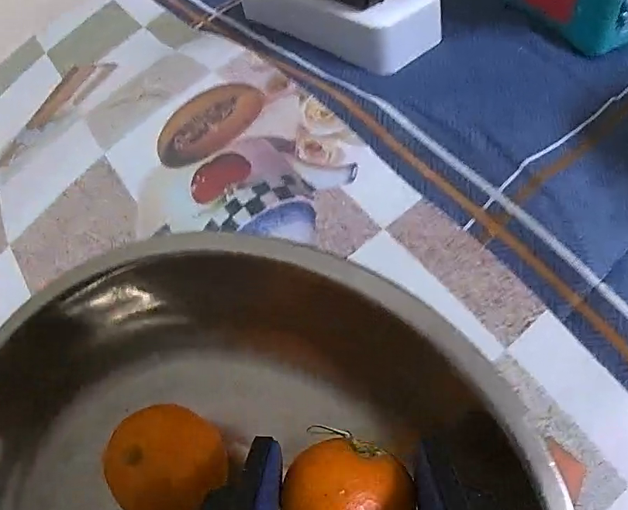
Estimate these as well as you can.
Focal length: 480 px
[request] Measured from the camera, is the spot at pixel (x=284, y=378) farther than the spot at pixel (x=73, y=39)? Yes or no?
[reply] no
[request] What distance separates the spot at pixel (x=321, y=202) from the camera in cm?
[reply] 18.3 cm
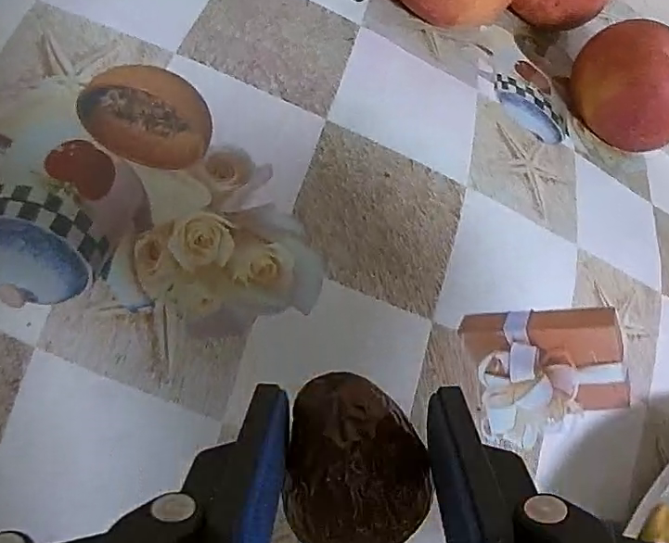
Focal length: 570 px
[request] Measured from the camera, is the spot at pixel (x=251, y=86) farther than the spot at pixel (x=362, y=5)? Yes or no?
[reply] no
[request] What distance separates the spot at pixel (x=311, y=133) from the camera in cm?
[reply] 22.3 cm
